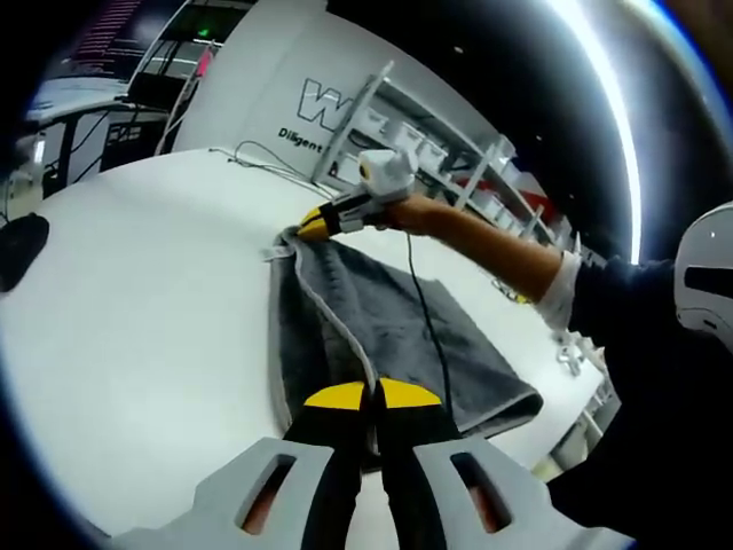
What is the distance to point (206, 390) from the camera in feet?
0.352

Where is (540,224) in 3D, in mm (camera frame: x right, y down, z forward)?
(2894, -866, 3375)

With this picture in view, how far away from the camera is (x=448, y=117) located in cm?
266.0

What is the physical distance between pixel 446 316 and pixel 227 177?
1.852 feet

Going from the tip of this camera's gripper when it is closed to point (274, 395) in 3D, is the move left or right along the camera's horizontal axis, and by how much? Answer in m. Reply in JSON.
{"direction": "left", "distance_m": 0.060}

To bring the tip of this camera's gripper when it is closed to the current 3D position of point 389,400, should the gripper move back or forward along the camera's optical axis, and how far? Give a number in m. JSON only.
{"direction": "back", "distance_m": 0.035}

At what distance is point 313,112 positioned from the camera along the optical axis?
2.236 metres

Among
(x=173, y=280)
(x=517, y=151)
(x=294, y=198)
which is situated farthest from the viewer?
(x=517, y=151)

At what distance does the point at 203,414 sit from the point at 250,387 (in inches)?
1.54

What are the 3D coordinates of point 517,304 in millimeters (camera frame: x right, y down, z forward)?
(768, 157, 1110)

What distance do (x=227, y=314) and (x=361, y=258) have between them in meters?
0.262

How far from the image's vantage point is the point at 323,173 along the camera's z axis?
227.1cm

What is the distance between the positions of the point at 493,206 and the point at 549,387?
9.901 feet

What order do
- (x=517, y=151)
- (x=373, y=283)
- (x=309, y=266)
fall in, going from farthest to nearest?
(x=517, y=151) > (x=373, y=283) > (x=309, y=266)

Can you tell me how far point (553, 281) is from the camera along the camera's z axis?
27.9 cm

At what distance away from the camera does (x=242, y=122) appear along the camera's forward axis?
205.0 centimetres

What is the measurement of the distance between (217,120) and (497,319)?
122.64 inches

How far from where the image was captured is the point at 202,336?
0.449 ft

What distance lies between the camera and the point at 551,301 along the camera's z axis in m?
0.284

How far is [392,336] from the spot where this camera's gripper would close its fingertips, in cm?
11.8

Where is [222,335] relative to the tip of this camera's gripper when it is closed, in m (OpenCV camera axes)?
(-0.107, -0.006, 0.026)

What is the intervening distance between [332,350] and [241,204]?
0.345 meters

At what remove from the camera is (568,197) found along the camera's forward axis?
3.382 meters

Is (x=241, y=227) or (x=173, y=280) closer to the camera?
(x=173, y=280)

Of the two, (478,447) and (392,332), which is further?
(392,332)

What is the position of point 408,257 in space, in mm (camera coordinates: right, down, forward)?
(100, -47, 655)

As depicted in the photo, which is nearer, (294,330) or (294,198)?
(294,330)
